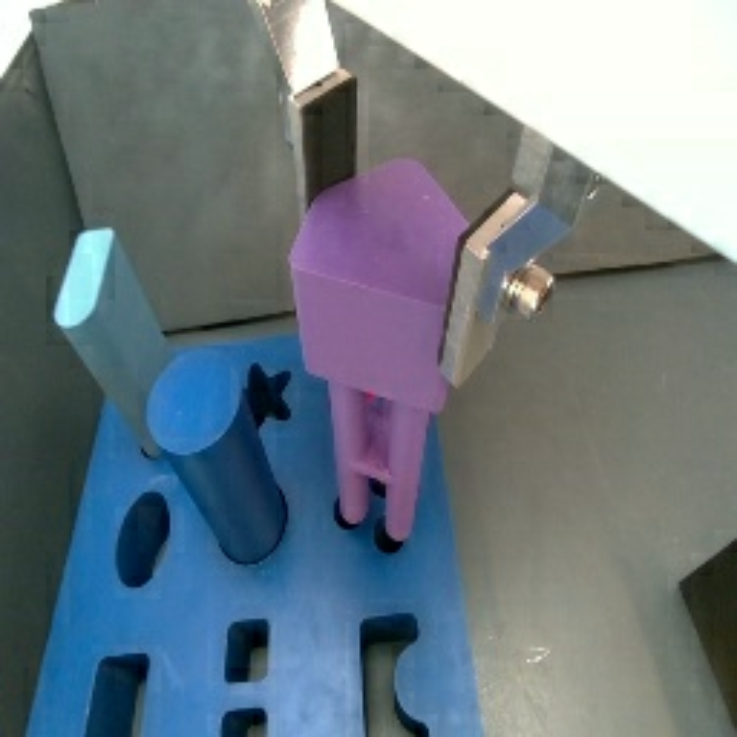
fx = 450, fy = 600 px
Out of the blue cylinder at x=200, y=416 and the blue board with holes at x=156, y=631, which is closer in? blue cylinder
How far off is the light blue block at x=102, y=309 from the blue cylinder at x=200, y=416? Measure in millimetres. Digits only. 83
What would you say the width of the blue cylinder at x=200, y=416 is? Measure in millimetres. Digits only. 39
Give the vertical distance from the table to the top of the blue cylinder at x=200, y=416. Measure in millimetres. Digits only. 148
